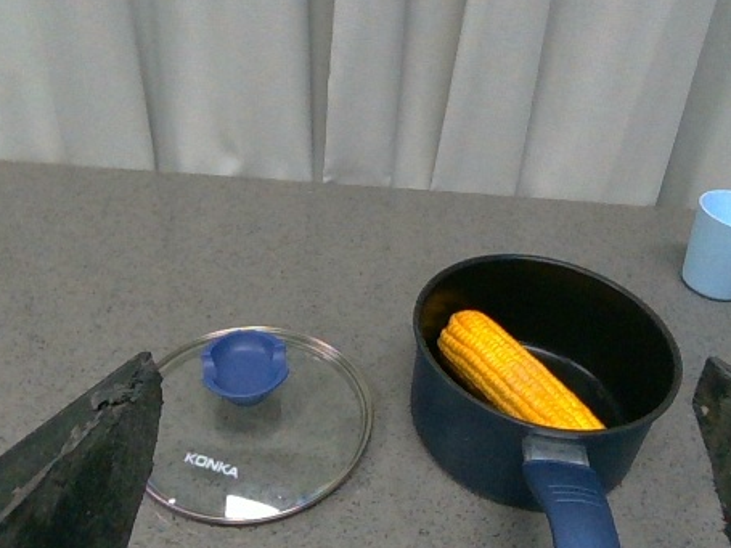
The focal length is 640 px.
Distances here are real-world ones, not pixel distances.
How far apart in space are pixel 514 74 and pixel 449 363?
341 millimetres

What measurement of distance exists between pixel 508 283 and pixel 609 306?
0.07 metres

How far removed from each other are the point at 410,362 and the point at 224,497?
0.18m

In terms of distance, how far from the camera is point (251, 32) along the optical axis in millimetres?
638

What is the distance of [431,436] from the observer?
1.367 ft

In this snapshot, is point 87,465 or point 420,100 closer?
point 87,465

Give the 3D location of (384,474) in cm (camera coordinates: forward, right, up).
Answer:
(41.4, 1.2, -12.9)

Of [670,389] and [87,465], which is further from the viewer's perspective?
[670,389]

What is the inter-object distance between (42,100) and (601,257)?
621 mm

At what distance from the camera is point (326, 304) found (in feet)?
1.82

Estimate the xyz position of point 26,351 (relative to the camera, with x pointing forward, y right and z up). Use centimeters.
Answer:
(48.6, -25.8, -5.9)

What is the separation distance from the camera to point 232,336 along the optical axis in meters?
0.43

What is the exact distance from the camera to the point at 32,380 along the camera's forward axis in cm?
46.2

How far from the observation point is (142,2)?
0.64 m

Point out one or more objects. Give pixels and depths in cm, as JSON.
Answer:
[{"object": "pot", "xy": [469, 434], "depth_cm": 37.9}]

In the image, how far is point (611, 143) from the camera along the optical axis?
697mm

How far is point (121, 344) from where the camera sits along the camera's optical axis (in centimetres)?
49.7

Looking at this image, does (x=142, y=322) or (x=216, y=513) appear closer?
(x=216, y=513)
